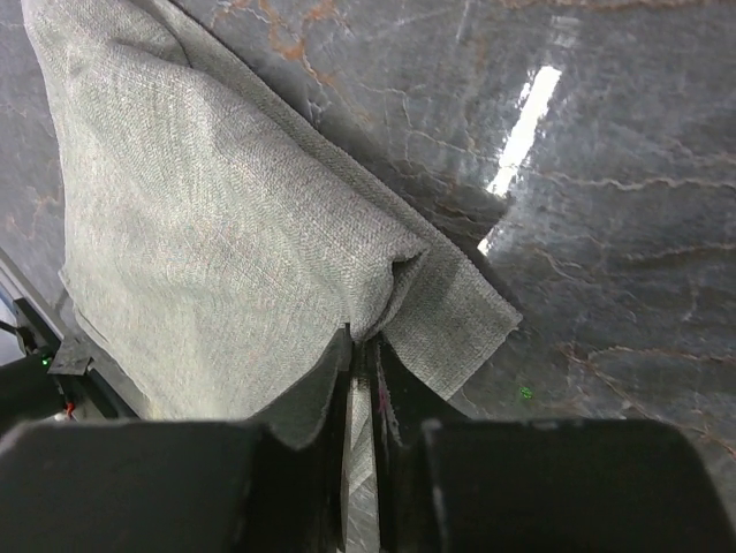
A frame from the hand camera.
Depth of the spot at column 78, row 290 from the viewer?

It's roughly 33.7 centimeters from the lens.

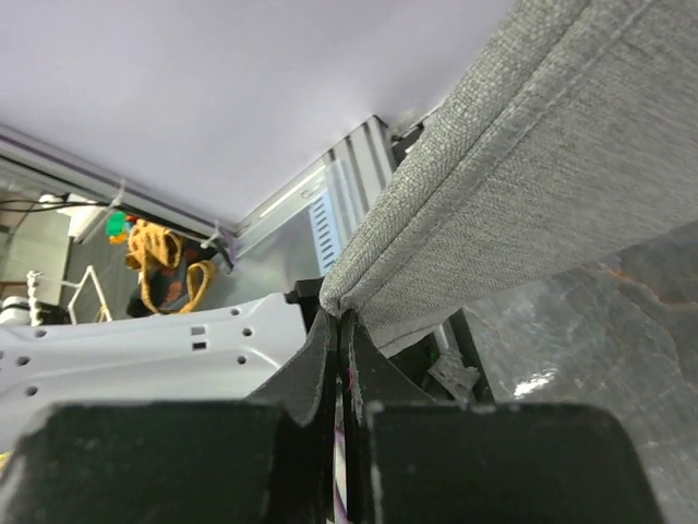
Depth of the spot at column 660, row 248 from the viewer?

It's roughly 29.7 centimeters from the lens.

